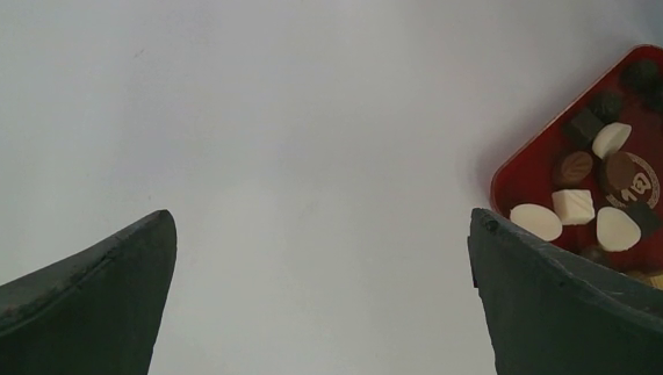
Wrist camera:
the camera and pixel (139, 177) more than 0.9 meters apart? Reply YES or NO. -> NO.
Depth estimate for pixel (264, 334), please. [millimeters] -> ~358 millimeters.
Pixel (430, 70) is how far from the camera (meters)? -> ~0.433 meters.
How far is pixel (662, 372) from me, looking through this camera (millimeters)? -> ~66 millimeters.
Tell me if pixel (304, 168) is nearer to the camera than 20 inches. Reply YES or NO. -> YES.
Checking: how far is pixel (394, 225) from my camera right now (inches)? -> ~15.4 inches.
